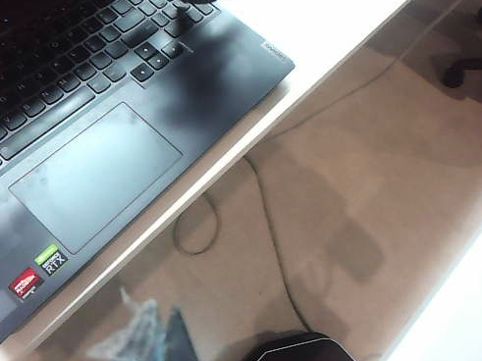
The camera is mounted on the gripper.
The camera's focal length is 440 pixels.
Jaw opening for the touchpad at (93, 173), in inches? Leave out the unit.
2.9
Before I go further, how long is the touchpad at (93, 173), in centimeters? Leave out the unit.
11.8
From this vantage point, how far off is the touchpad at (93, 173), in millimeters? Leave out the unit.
366
